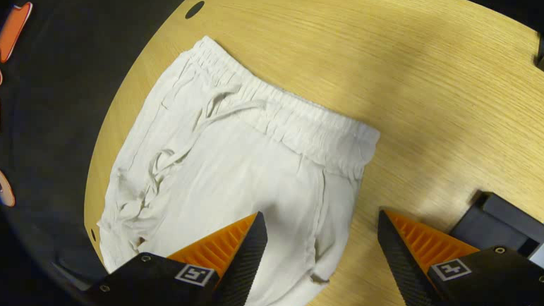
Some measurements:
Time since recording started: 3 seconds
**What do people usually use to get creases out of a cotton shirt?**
A clothes iron

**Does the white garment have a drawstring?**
Yes, it does.

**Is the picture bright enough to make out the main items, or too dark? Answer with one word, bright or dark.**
Bright

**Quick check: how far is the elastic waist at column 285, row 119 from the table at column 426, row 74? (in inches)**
4.9

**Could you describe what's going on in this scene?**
A white garment with a gathered waistband and a drawstring lies on a light wooden table. Two gripper fingers with orange ribbed insides and black outer parts reach in from the bottom of the view. Dark fabric or flooring is visible beyond the table's curved edge.

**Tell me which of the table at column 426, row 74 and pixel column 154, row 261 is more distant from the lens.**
table at column 426, row 74

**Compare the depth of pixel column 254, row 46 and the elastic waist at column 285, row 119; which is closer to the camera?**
elastic waist at column 285, row 119

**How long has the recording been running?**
The recording has been running for 3 seconds.

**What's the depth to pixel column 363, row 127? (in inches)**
5.5

